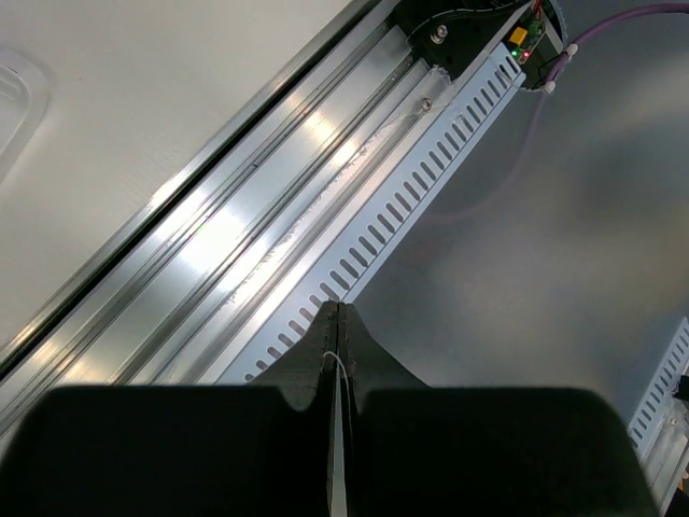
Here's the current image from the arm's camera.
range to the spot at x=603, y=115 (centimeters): 40.9
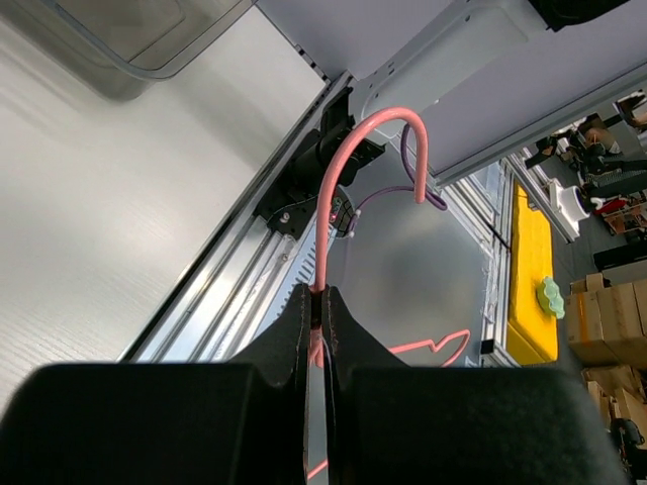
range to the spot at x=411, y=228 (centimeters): 72.1
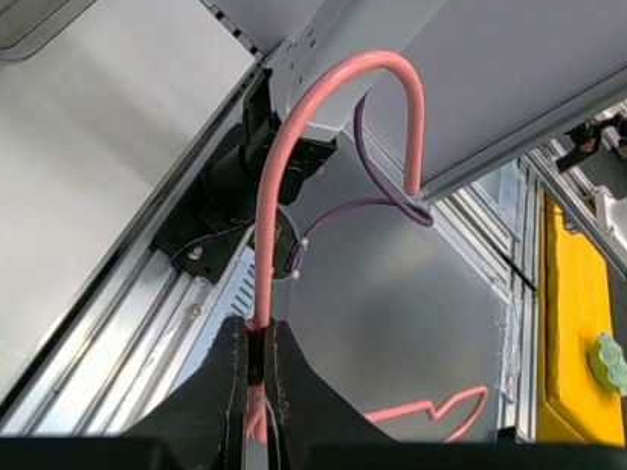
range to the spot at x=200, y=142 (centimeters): 61.2
